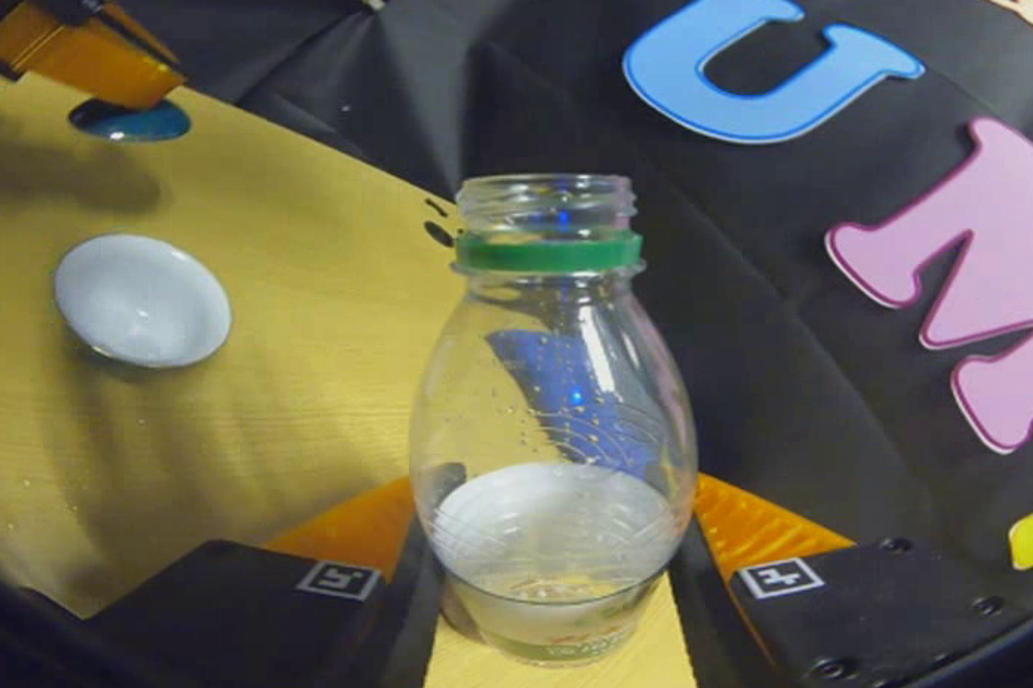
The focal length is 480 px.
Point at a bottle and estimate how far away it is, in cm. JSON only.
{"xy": [555, 430], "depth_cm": 9.1}
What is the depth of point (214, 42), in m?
0.50
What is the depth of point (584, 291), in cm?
9.1
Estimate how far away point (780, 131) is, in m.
0.46
